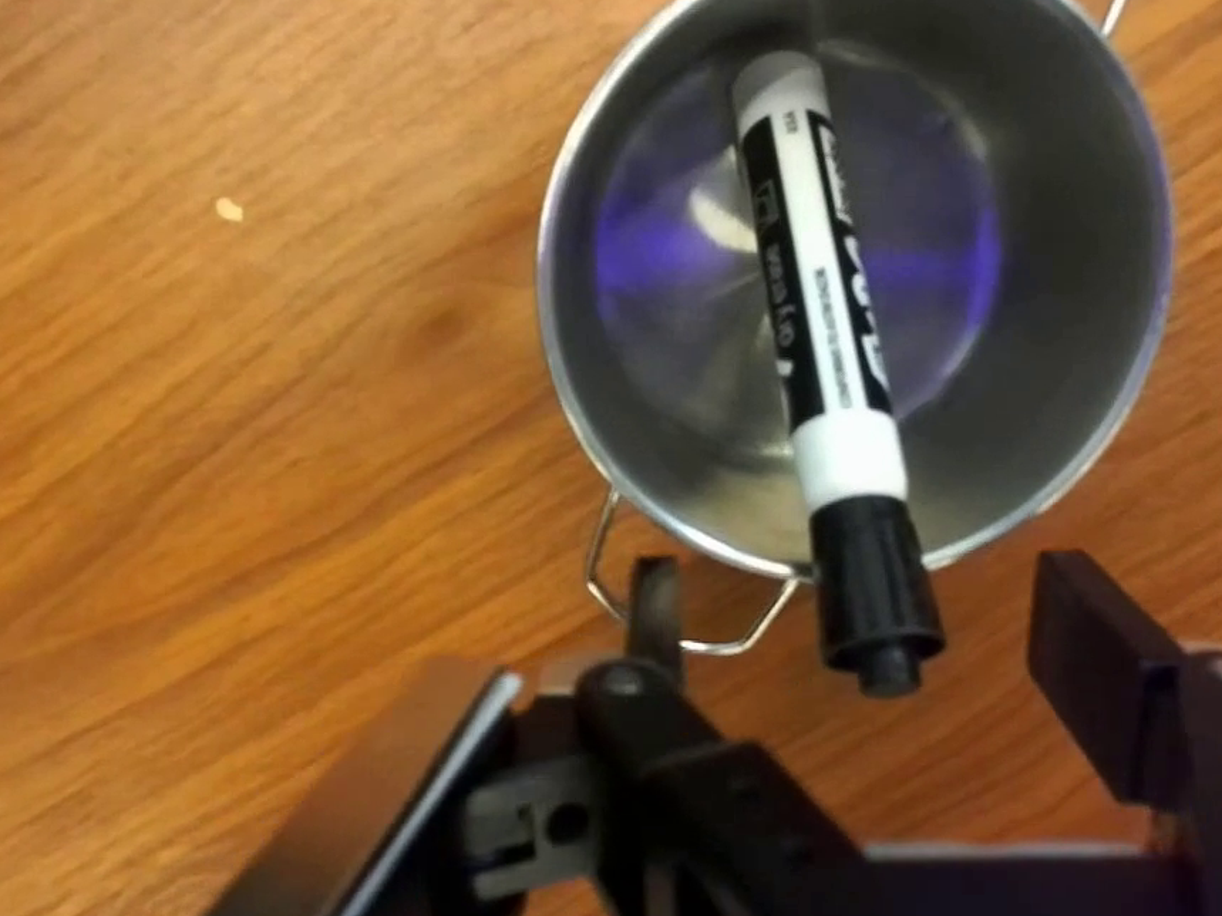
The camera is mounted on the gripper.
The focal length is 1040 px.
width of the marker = 1.6 cm
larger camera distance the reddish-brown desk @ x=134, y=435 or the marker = the reddish-brown desk
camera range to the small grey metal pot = 17.6 cm
